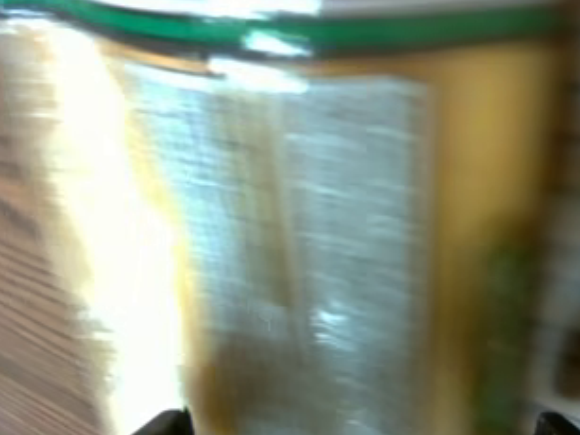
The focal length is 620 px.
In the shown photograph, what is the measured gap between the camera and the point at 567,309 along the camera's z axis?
91 mm

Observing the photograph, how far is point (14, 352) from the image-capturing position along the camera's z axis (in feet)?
0.688

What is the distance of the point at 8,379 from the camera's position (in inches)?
8.68

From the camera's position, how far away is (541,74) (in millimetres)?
77

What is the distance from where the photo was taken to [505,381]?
9.9 centimetres

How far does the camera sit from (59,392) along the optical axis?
0.203 m

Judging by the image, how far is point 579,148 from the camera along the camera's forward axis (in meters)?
0.080

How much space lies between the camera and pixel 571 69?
0.077 m

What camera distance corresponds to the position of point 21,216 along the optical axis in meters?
0.171
